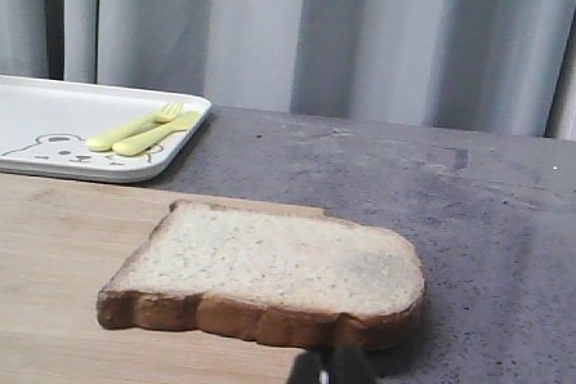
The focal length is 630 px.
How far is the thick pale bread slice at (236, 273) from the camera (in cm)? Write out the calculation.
Physical size ~ 13.5 cm
Edges: (126, 262), (423, 293)
Size in pixels = sqrt((423 - 126)**2 + (293 - 262)**2) = 299 px
Distance from the camera = focal length * physical size / size in pixels = 630 * 13.5 / 299 = 28.4 cm
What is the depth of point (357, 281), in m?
0.293
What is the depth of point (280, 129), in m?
0.662
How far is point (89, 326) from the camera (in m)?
0.268
